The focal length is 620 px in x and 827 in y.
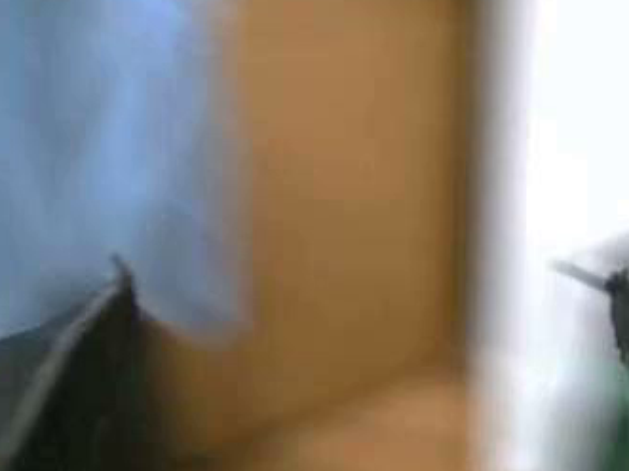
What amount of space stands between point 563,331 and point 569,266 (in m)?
0.045

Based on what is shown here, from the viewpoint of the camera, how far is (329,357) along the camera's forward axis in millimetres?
698

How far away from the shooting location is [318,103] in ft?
2.061

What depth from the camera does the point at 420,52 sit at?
66.6cm

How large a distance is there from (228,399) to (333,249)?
6.55 inches

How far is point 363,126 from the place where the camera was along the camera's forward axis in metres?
0.657

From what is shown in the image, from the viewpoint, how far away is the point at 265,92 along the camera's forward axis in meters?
0.602

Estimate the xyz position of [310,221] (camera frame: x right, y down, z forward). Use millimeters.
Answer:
(-5, -10, 653)

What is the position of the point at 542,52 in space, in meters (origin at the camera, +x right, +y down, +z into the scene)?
(0.168, -0.101, 0.462)

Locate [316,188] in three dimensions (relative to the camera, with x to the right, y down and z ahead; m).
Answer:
(0.001, -0.036, 0.648)

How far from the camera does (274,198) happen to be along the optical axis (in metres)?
0.630

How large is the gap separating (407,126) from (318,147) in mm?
109

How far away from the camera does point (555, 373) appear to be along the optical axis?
0.521 m

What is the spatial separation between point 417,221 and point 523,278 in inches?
8.62

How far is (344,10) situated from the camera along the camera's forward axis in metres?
0.617

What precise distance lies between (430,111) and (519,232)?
0.719 ft

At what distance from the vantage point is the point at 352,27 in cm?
62.5

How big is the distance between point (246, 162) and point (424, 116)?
0.209 metres
